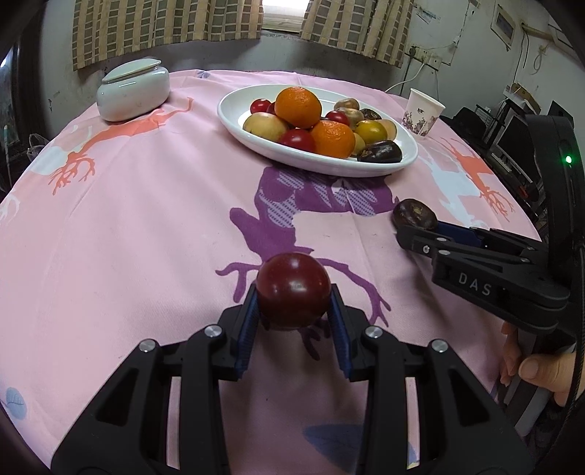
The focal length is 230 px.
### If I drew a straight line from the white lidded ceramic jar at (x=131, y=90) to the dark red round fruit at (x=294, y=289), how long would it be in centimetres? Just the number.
35.6

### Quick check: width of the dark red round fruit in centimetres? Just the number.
3.6

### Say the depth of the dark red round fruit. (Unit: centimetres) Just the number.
9.8

